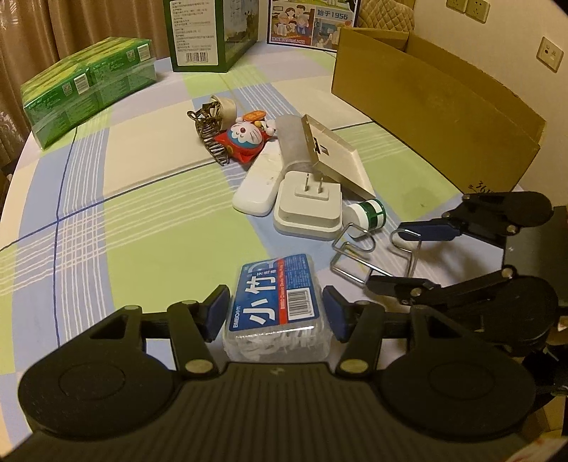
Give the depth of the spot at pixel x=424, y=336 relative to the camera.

approx. 69 millimetres

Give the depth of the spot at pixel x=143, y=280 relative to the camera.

approx. 210 millimetres

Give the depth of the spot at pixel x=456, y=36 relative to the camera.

approx. 593 millimetres

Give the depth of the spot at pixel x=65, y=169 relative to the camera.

approx. 289 millimetres

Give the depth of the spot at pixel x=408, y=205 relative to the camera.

approx. 278 millimetres

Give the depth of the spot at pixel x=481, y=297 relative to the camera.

approx. 117 millimetres

